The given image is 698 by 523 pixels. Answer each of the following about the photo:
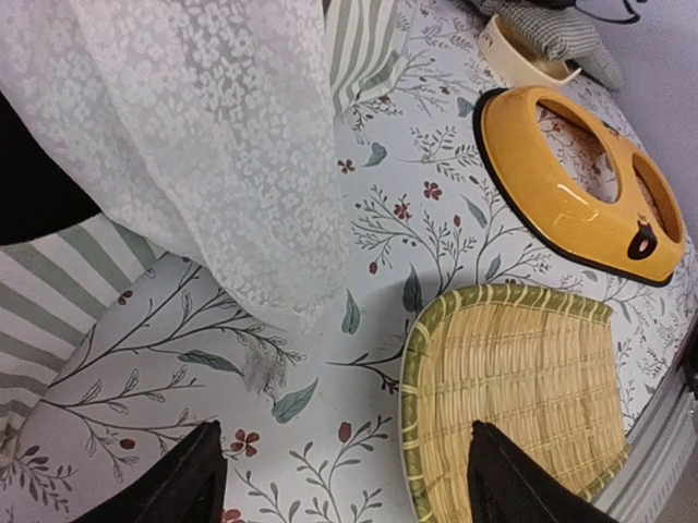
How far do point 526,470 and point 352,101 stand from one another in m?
0.26

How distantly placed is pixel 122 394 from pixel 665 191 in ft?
2.07

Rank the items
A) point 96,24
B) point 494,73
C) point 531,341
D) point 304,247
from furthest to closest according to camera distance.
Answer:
1. point 494,73
2. point 531,341
3. point 304,247
4. point 96,24

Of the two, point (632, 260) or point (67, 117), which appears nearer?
point (67, 117)

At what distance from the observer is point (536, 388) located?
0.22 m

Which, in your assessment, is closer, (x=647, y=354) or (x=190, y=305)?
(x=190, y=305)

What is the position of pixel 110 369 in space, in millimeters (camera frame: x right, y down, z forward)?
(-122, 59, 161)

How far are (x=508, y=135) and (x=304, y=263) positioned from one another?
0.768ft

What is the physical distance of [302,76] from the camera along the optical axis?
4.79 inches

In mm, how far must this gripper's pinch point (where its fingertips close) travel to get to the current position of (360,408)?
108

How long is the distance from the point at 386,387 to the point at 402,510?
0.08 meters

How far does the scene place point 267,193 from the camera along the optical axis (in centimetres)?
14.5

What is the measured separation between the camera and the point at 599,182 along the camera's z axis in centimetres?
37.4

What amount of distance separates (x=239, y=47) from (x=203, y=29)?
0.047 ft

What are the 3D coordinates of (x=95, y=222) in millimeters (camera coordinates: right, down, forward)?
(-96, -13, 121)

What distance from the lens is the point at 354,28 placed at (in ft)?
0.60

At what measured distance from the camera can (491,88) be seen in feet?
1.19

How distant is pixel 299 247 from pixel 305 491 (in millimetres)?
129

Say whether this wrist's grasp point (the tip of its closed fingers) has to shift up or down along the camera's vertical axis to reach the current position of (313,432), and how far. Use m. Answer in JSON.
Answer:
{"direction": "down", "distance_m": 0.042}

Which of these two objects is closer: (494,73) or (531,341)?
(531,341)

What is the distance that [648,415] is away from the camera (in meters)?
0.27

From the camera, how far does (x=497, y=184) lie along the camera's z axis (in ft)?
0.98

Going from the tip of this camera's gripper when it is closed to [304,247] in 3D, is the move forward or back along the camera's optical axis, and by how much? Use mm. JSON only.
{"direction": "forward", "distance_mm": 74}

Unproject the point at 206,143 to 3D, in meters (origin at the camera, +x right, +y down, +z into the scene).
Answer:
(-0.047, -0.039, 0.117)

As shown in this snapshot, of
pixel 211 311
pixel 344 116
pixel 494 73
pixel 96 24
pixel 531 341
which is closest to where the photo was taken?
pixel 96 24

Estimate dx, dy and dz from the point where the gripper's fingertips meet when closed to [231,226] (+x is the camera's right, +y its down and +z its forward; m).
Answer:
(-0.045, -0.064, 0.048)

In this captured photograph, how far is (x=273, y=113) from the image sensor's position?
129mm
